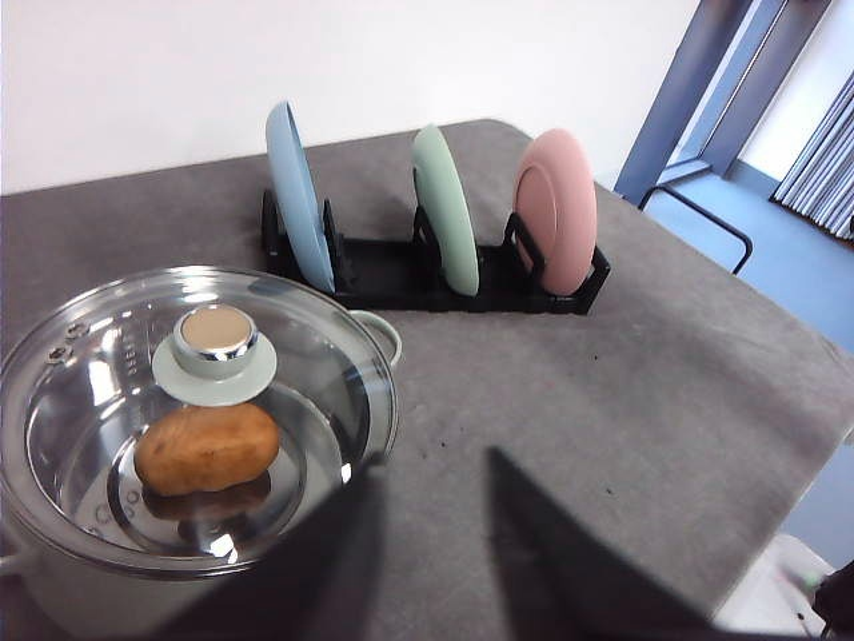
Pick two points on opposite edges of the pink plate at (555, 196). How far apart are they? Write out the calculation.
True span ≈ 19.3 cm
Opposite edges: (555, 130), (555, 294)
Apparent span = 294 − 130 = 164 px
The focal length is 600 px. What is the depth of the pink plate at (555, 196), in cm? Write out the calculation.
Distance = focal length × true span ÷ apparent span = 600 × 19.3 ÷ 164 = 70.6 cm
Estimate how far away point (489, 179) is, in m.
1.025
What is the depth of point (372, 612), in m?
0.455
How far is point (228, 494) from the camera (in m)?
0.455
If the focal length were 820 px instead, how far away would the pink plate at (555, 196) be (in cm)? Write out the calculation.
Distance = focal length × true span ÷ apparent span = 820 × 19.3 ÷ 164 = 96.5 cm
